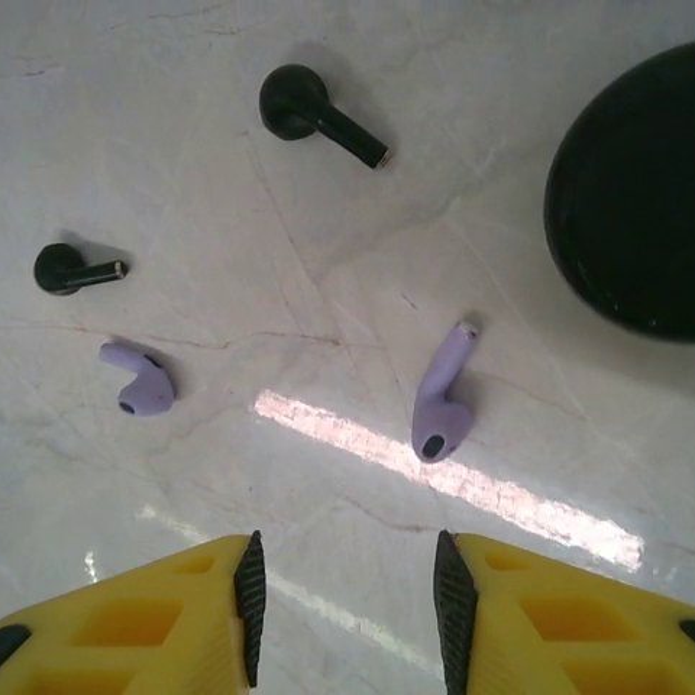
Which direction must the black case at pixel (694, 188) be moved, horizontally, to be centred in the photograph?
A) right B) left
B

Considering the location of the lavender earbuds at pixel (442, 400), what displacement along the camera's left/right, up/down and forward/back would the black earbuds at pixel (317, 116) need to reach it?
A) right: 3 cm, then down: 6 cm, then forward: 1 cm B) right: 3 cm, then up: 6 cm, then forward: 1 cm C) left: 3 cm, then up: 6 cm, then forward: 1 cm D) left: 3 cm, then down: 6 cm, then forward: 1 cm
A

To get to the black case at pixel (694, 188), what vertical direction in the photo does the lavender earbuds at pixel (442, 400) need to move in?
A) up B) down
A

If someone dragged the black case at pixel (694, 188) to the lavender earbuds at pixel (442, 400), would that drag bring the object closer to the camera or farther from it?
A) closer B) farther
B

